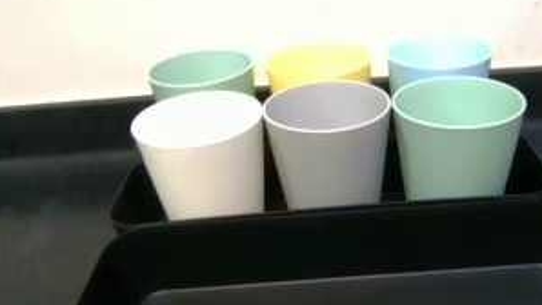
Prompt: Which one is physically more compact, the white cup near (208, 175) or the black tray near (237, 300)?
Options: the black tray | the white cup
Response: the white cup

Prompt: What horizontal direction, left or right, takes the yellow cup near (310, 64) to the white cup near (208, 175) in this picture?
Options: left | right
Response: left

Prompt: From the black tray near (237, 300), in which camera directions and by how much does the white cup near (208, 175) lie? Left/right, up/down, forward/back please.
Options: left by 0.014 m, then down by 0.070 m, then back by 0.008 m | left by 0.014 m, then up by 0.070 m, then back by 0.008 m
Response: left by 0.014 m, then up by 0.070 m, then back by 0.008 m

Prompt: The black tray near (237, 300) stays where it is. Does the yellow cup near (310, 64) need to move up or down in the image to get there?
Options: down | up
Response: down

